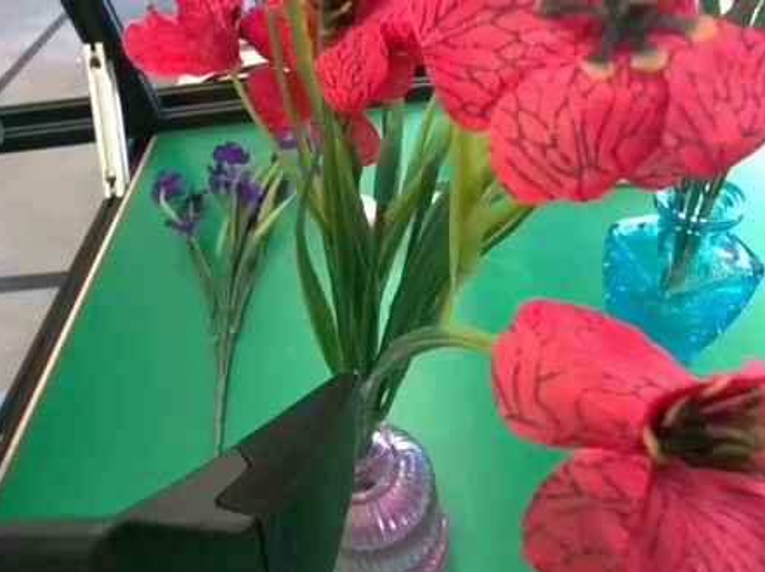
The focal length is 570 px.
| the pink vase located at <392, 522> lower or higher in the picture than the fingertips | lower |
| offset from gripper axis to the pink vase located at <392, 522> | 2.7 cm left; 11.2 cm down |
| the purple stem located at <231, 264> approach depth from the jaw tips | 35.6 cm |
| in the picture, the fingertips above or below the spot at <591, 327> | below |
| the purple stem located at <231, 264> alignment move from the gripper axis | 17.9 cm left; 7.6 cm down |
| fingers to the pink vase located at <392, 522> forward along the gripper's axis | 9.3 cm |
